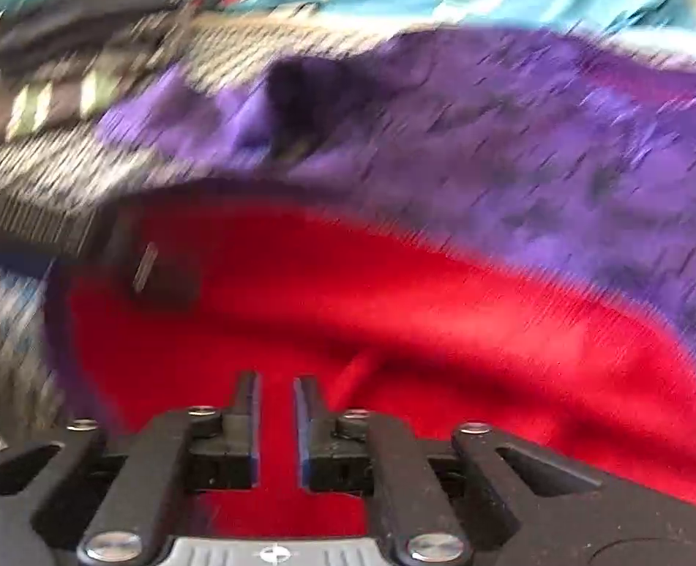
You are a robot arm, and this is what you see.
Query: Report the depth value at the purple shell @ (599, 145). Answer in a sentence.
Result: Along the camera's viewing axis, the purple shell @ (599, 145) is 35.1 cm out.
Query: Measure the purple shell @ (599, 145) to the spot at pixel (414, 108), straight line. Answer in a sentence.
Result: The vector from the purple shell @ (599, 145) to the spot at pixel (414, 108) has a length of 14.3 cm.
Query: In this picture, how far from the camera is the spot at pixel (585, 288)? Answer in a sentence.
Result: In camera coordinates, the spot at pixel (585, 288) has a depth of 23.9 cm.
Query: I'd like to know the distance between the spot at pixel (148, 64) and the spot at pixel (585, 288). Answer in a sentence.
Result: The vector from the spot at pixel (148, 64) to the spot at pixel (585, 288) has a length of 49.4 cm.
Query: Verify: the spot at pixel (88, 38) has smaller depth from the camera than the spot at pixel (500, 354).
Result: no
Query: Tell me if the spot at pixel (268, 310) is nearer to the camera than 14 cm.
Result: no
